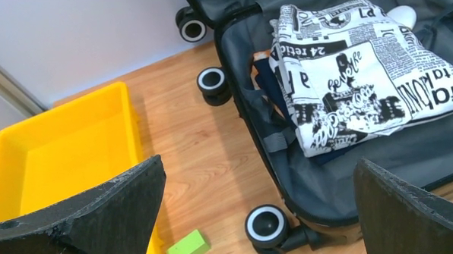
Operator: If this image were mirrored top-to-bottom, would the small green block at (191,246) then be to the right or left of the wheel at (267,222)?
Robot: left
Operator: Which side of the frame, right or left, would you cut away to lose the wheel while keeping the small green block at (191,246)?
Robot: right
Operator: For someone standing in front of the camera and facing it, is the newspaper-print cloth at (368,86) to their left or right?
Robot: left
